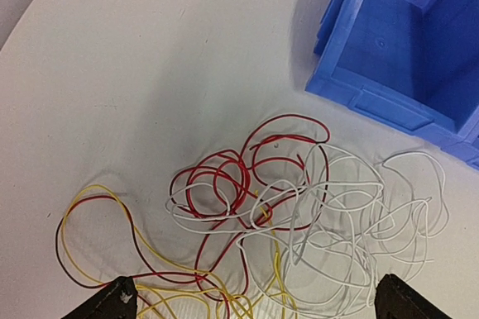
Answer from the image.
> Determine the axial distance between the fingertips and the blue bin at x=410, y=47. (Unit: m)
0.260 m.
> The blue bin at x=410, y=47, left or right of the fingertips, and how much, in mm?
188 mm to the right.
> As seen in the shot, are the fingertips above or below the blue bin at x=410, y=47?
Below.
